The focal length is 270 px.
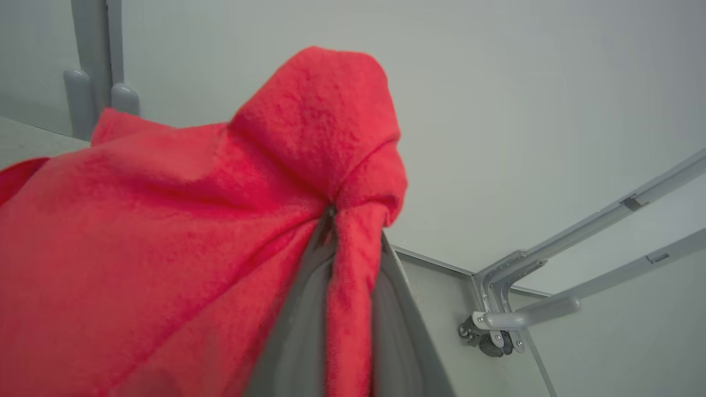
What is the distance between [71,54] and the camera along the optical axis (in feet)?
1.261

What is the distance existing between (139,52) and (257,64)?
0.173 m

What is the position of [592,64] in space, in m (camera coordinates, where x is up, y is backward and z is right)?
(0.198, -0.394, 0.369)

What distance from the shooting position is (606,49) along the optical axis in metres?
0.376

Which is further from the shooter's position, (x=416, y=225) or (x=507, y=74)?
(x=416, y=225)

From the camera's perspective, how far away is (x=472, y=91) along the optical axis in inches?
17.09

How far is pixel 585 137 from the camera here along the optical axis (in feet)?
1.597

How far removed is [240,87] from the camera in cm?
43.7

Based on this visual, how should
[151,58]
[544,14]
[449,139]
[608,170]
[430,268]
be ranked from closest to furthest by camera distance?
[544,14], [151,58], [449,139], [608,170], [430,268]

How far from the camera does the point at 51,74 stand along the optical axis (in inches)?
15.64

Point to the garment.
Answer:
[165,220]

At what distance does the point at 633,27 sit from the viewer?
0.351 metres

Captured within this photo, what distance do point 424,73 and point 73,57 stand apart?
1.773 feet

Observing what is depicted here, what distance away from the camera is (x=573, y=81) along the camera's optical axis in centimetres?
41.6

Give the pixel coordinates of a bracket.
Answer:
(497, 325)

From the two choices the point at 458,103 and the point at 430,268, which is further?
the point at 430,268

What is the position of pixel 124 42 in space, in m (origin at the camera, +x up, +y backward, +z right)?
(0.221, -0.379, -0.331)

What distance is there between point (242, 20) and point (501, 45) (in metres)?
0.371

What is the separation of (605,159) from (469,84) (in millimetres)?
358
